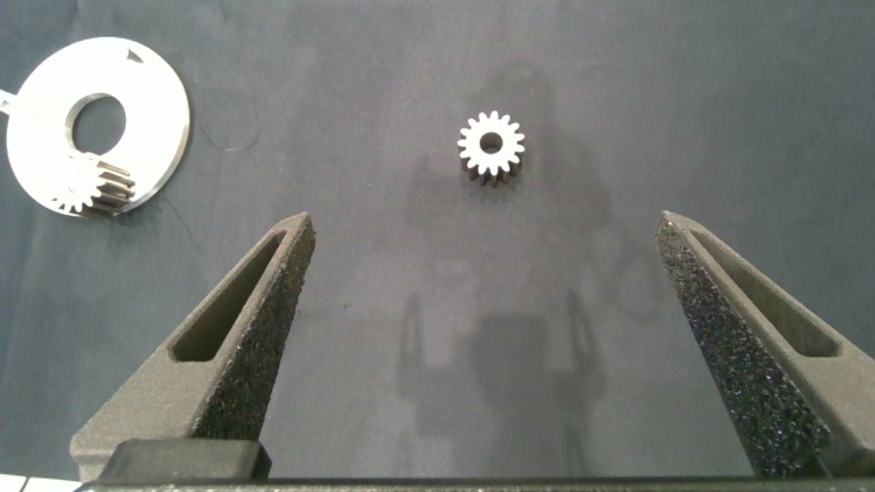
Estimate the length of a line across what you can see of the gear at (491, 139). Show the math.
True span ≈ 4.4 cm
Endpoints: (491, 112), (491, 182)
Span in the image = 182 − 112 = 70 px
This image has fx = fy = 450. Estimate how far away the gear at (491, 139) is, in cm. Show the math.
Depth = focal length × true span / span in the image = 450 × 4.4 / 70 = 28.3 cm
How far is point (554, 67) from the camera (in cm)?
30.6
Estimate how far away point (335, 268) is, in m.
0.302
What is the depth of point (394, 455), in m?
0.282
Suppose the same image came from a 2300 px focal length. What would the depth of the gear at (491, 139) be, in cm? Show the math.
Depth = focal length × true span / span in the image = 2300 × 4.4 / 70 = 144.6 cm
